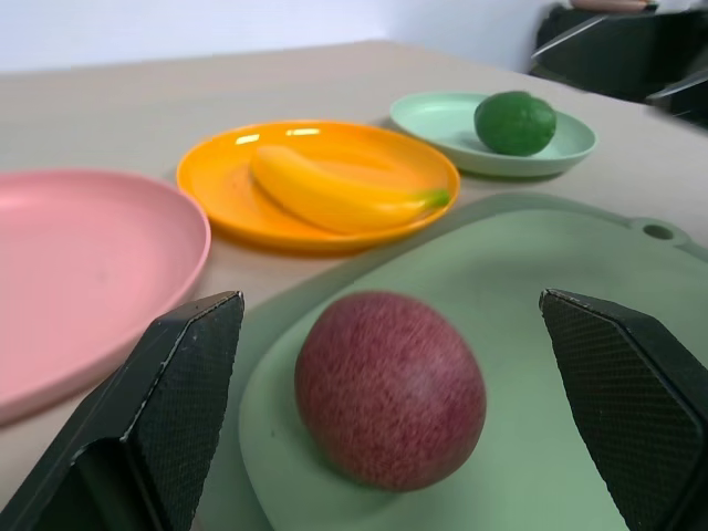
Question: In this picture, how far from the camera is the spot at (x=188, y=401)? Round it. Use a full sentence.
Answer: The image puts the spot at (x=188, y=401) at a depth of 0.07 metres.

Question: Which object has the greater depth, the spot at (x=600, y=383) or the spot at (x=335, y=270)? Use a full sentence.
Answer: Between the spot at (x=600, y=383) and the spot at (x=335, y=270), the one lying at greater depth is the spot at (x=335, y=270).

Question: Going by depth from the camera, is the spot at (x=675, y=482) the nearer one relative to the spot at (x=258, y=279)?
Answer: Yes.

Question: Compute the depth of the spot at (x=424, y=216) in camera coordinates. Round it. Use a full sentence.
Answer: The distance from the camera to the spot at (x=424, y=216) is 0.27 metres.

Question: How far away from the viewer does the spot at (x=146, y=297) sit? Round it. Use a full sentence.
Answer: Seen from the camera, the spot at (x=146, y=297) lies at a depth of 0.21 metres.

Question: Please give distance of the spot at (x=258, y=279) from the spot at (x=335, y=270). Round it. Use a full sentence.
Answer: The distance separating the spot at (x=258, y=279) and the spot at (x=335, y=270) is roughly 0.04 metres.

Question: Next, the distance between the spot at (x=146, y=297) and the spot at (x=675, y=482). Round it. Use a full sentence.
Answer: The straight-line distance between the spot at (x=146, y=297) and the spot at (x=675, y=482) is 0.21 metres.

